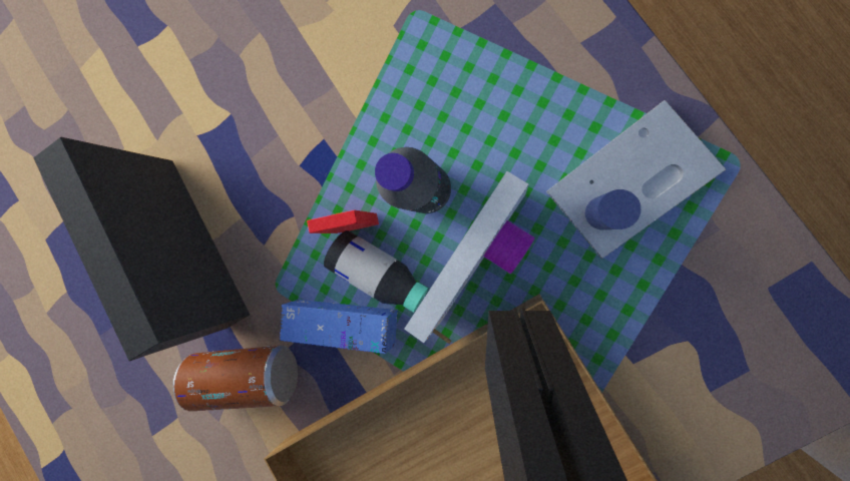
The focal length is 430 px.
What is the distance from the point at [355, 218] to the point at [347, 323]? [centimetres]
11.8 cm.
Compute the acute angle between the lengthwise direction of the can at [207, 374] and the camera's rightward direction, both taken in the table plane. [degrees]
8°.
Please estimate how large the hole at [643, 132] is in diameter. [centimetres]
1.0 cm.
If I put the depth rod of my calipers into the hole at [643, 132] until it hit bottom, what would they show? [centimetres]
0.5 cm.
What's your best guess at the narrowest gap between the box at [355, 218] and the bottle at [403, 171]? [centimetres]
3.6 cm.
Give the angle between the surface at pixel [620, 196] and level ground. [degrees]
0°.
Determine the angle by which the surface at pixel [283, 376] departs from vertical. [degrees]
0°.
